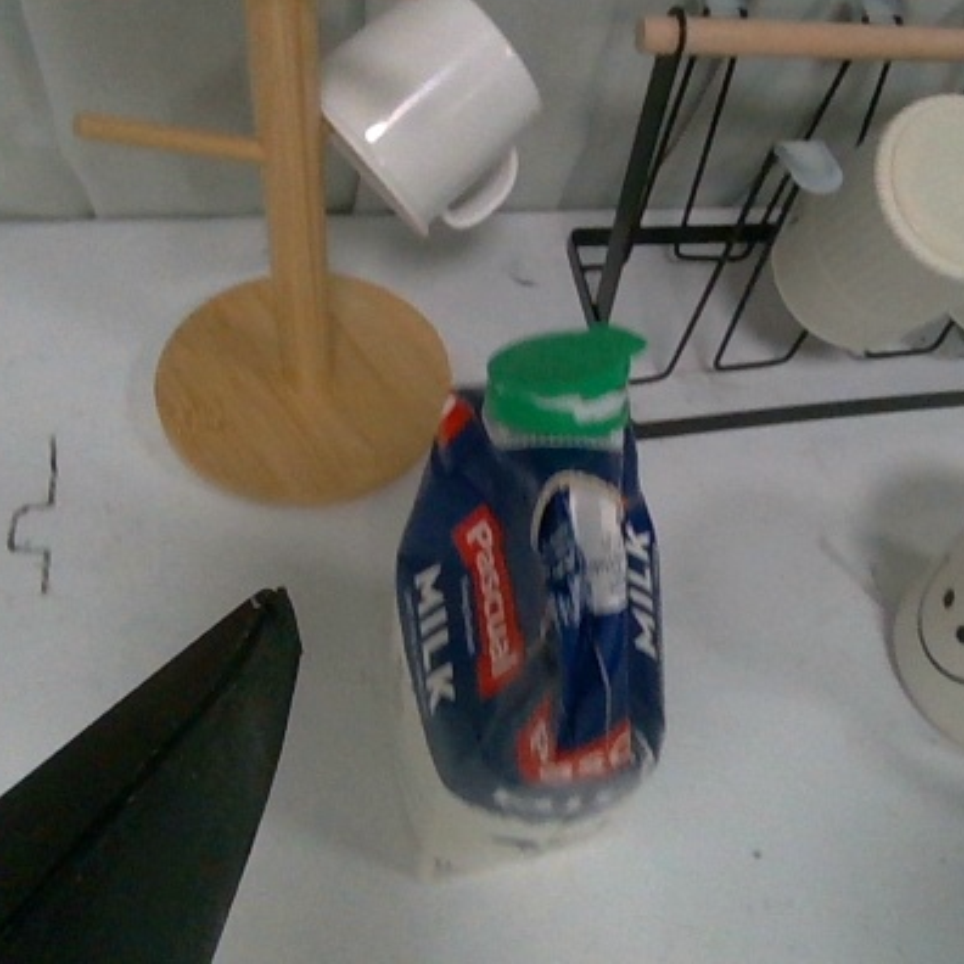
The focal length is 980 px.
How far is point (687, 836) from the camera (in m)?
0.35
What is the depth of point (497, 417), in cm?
20.1
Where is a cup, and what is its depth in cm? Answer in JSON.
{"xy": [429, 93], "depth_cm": 33.6}
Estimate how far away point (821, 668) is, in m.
0.40
